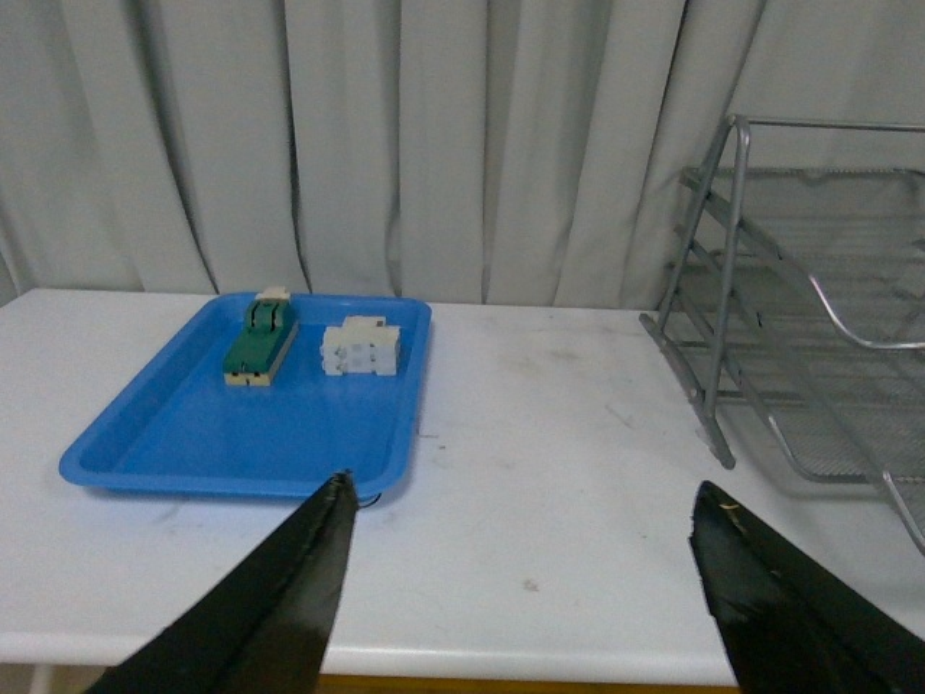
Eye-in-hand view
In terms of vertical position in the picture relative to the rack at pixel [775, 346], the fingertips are further down.
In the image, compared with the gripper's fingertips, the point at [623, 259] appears higher.
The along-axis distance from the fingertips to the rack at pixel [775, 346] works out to 31.1 centimetres.
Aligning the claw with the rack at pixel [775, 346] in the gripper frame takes 23.5 centimetres right and 14.7 centimetres down.
